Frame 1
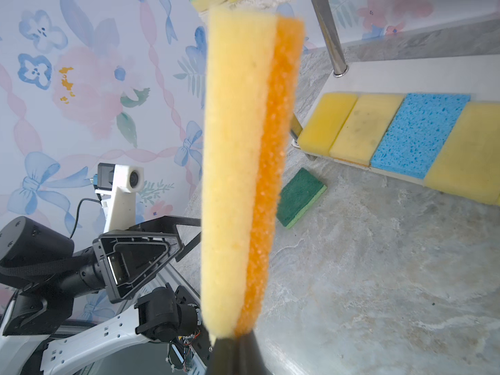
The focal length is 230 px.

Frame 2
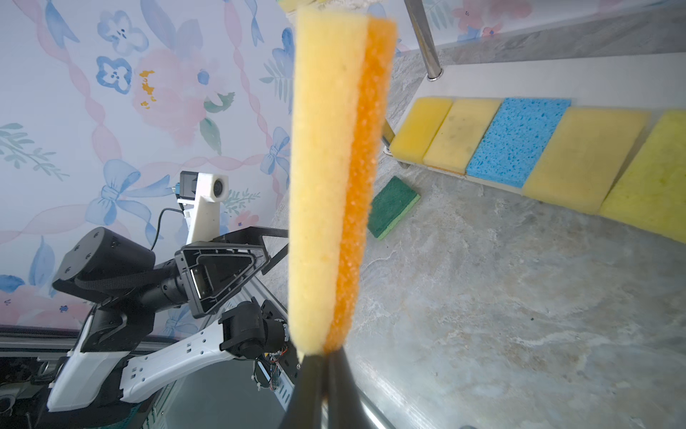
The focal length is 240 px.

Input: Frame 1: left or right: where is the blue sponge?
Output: right
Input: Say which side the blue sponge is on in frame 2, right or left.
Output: right
